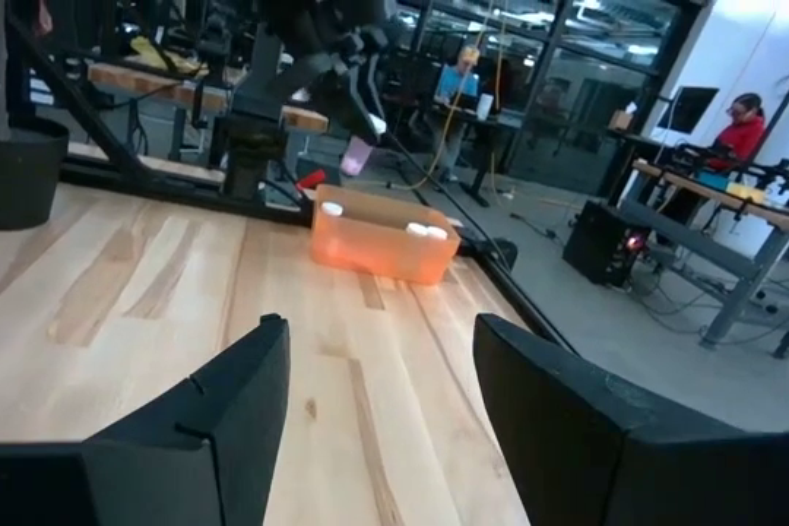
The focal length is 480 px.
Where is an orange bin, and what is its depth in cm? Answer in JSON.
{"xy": [361, 240], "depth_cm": 57.1}
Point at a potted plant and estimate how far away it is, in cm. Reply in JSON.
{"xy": [2, 151], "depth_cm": 43.2}
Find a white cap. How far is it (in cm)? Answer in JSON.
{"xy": [332, 209], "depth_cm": 57.6}
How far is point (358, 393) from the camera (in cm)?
38.7
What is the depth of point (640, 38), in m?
4.59
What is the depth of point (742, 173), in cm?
305.3
